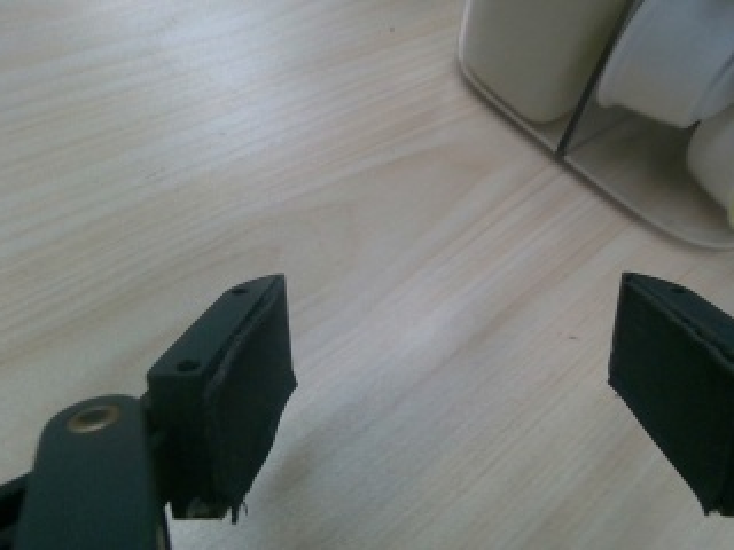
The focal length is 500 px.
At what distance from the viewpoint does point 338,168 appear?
0.183 meters

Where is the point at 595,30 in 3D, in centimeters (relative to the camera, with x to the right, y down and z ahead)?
(7.6, -8.1, 16.0)

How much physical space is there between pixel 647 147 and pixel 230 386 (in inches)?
7.69

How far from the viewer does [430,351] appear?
146mm

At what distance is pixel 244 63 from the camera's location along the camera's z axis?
213 mm

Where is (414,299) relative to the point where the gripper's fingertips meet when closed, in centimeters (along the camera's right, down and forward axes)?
(-0.3, 0.0, 4.3)

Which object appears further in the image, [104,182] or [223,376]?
[104,182]

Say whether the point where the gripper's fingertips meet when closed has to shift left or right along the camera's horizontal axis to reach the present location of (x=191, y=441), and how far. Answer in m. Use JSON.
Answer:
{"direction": "left", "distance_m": 0.042}

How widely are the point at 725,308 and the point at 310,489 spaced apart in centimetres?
14.5

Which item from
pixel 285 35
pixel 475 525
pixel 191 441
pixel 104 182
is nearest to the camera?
pixel 191 441

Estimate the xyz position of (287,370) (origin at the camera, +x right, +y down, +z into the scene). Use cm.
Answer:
(-1.6, 1.9, 10.1)

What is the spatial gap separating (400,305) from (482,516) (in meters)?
0.063

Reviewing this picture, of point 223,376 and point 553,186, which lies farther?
point 553,186

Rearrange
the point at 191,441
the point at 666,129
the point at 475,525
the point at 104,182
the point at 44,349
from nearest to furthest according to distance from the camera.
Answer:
1. the point at 191,441
2. the point at 475,525
3. the point at 44,349
4. the point at 104,182
5. the point at 666,129

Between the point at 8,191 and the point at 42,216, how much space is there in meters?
0.016

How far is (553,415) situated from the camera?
0.137m

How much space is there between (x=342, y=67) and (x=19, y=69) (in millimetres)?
125

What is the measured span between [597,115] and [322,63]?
118 millimetres

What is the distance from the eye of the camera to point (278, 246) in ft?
0.535

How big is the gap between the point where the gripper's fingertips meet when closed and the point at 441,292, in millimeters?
45

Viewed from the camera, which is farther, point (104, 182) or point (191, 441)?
point (104, 182)

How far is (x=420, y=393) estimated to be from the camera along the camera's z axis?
0.455ft

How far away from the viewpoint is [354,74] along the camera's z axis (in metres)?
0.214

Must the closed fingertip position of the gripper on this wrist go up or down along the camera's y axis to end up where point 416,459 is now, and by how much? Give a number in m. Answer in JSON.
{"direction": "down", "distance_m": 0.041}

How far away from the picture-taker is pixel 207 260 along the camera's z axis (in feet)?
0.521

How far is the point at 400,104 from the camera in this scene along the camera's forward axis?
205mm

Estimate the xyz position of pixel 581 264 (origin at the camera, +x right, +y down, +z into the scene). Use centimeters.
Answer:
(7.4, -0.4, 16.6)
